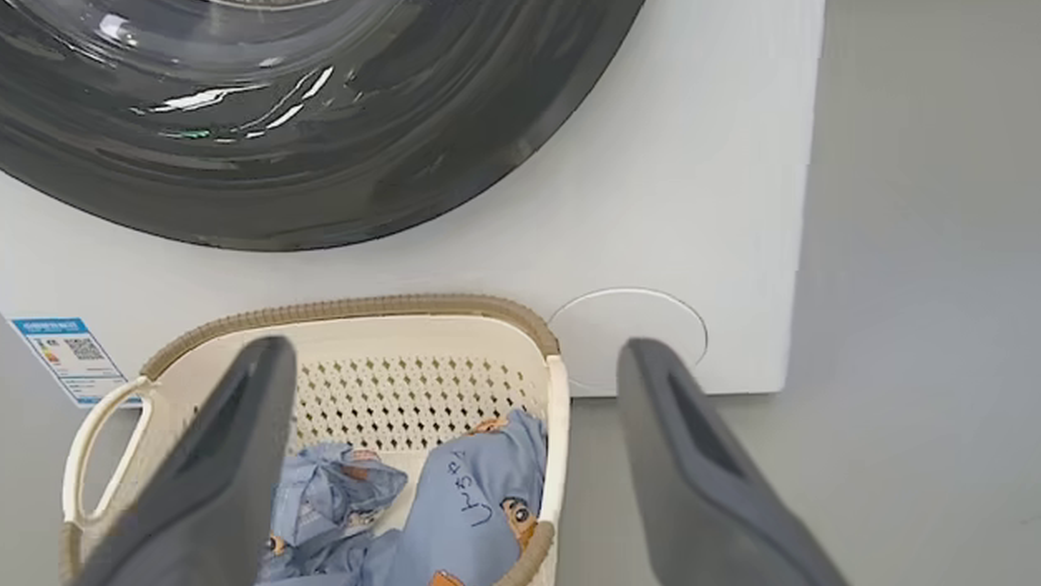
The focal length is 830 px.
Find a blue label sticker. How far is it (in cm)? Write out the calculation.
Location: (65, 344)
Edges: (44, 319), (105, 394)
Size in the image = sqrt((105 - 44)^2 + (394 - 319)^2) = 97 px
Actual size: about 7.9 cm
Distance from the camera = focal length * actual size / size in the image = 830 * 7.9 / 97 = 67.6 cm
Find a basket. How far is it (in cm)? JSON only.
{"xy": [419, 366], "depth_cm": 55.8}
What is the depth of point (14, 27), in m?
0.443
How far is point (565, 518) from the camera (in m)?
0.535
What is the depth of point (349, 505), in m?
0.527
